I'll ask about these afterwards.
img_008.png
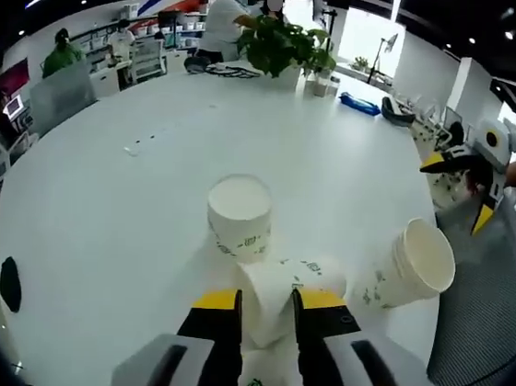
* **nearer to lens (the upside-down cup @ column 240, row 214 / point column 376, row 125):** the upside-down cup @ column 240, row 214
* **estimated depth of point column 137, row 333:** 127 millimetres
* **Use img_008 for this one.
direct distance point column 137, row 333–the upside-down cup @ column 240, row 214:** 164 millimetres
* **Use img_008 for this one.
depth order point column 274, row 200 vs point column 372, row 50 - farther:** point column 372, row 50
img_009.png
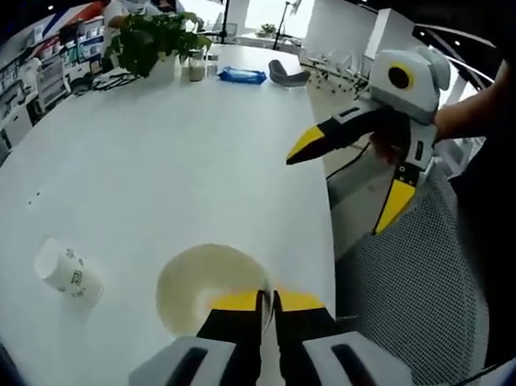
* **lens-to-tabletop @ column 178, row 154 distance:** 338 millimetres
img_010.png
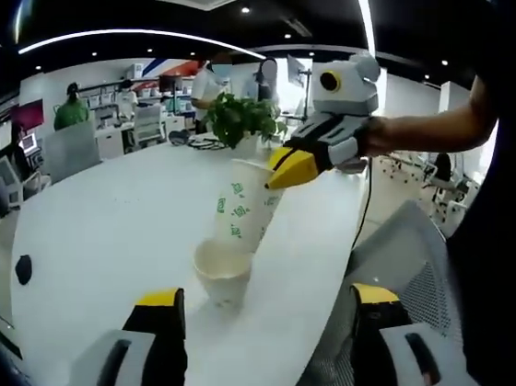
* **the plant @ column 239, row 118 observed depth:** 775 millimetres
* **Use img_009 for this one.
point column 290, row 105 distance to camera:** 554 millimetres
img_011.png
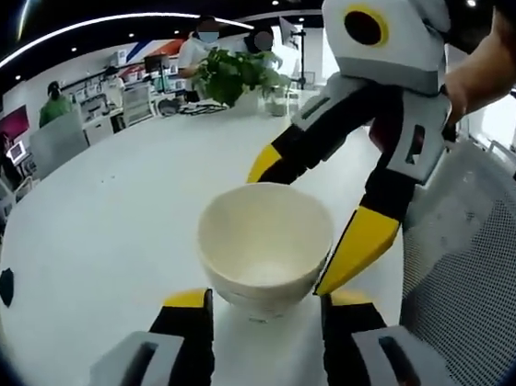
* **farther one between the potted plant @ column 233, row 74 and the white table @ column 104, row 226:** the potted plant
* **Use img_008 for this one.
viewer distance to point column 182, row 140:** 356 millimetres
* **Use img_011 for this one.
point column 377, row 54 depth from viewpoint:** 75 millimetres
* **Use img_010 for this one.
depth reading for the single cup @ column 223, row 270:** 236 millimetres
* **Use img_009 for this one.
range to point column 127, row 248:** 210 millimetres
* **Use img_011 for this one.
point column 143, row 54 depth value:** 3807 millimetres
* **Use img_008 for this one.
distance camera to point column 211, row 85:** 642 millimetres
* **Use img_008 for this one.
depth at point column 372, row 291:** 147 millimetres
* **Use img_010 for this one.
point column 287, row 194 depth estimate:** 605 millimetres
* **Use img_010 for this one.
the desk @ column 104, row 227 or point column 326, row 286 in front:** point column 326, row 286
